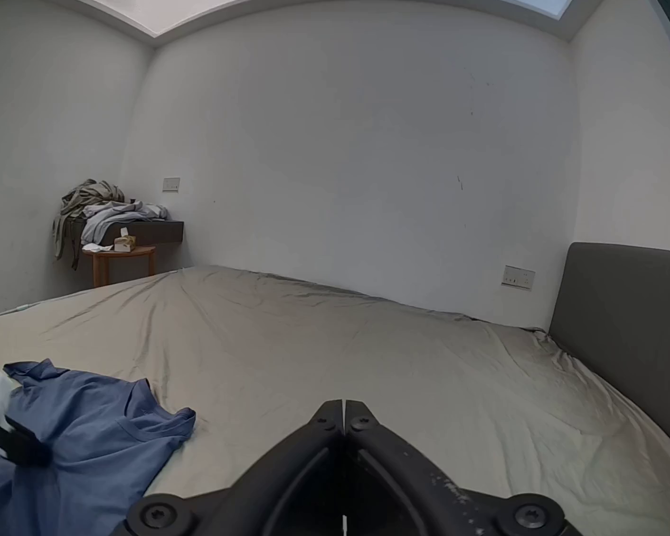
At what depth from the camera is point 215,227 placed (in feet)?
5.122

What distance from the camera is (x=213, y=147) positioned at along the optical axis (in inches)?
59.47

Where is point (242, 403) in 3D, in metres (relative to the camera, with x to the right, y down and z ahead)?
(-0.175, 0.249, 0.442)

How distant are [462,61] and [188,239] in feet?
6.478

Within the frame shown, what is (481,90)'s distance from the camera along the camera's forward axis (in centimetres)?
108.6

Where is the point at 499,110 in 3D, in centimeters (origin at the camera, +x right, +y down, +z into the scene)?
(83.3, -83.6, 107.7)

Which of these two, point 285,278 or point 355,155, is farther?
point 285,278

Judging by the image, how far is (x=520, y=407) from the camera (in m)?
0.489

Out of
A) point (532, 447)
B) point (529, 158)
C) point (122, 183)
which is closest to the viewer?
point (532, 447)

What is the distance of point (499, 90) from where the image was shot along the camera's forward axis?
1.058m

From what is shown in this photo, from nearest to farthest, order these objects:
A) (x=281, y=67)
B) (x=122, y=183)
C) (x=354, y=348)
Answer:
(x=354, y=348) → (x=281, y=67) → (x=122, y=183)

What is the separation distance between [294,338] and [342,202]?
31.92 inches

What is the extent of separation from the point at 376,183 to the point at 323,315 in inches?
28.09

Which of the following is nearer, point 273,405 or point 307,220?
point 273,405

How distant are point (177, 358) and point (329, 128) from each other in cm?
127.1

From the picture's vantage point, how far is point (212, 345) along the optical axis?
63.1 centimetres

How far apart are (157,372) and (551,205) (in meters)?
1.684

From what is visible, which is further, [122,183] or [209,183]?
[122,183]

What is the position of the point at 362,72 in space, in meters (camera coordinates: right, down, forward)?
(0.135, -1.080, 1.235)

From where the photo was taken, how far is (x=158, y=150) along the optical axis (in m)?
1.642

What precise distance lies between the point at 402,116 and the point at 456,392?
1266 mm

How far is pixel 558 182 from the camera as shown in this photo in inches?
40.57

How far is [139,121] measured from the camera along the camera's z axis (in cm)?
168.6
